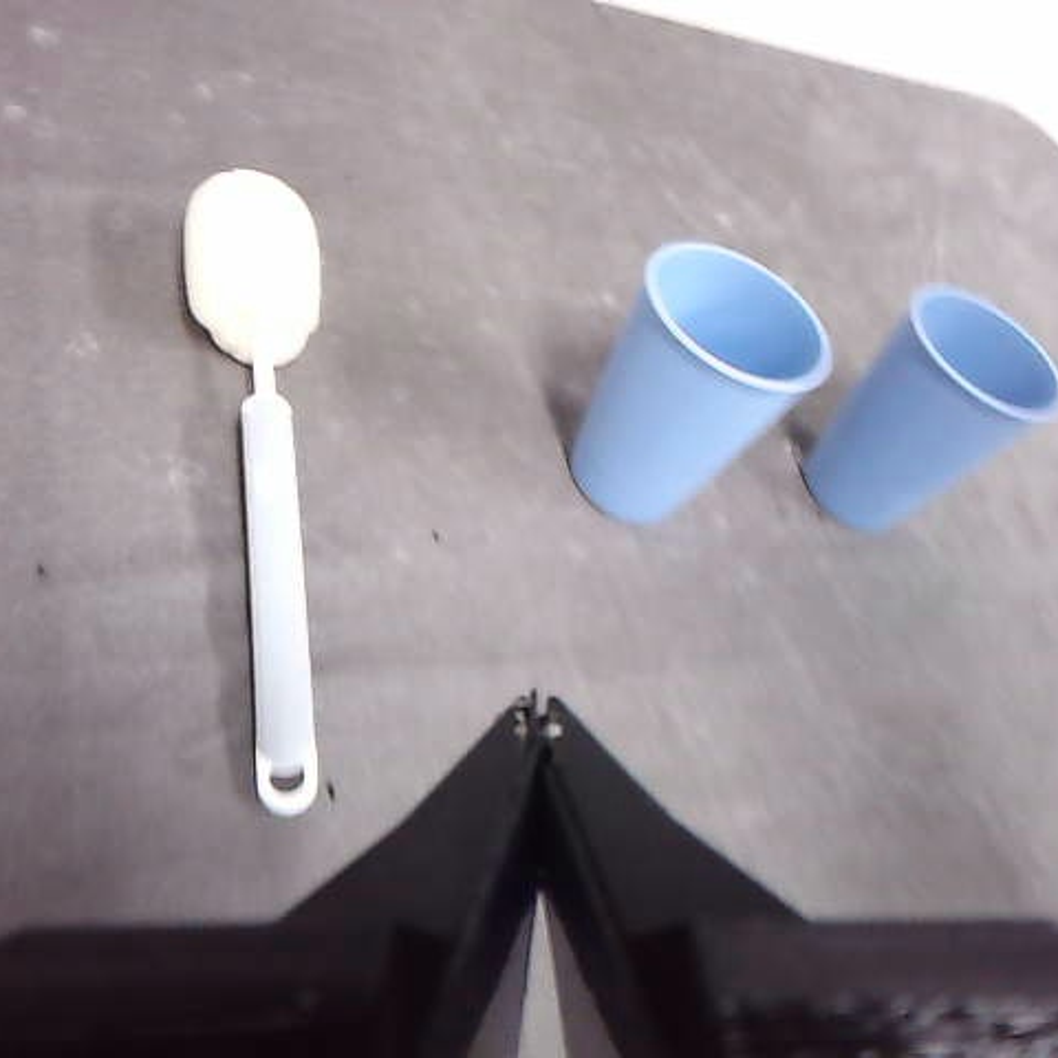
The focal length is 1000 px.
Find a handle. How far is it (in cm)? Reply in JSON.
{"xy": [287, 761], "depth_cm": 32.5}
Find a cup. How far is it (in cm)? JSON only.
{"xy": [660, 406], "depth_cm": 40.0}
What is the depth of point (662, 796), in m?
0.38
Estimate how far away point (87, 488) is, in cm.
36.5
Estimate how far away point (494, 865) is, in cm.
9.2
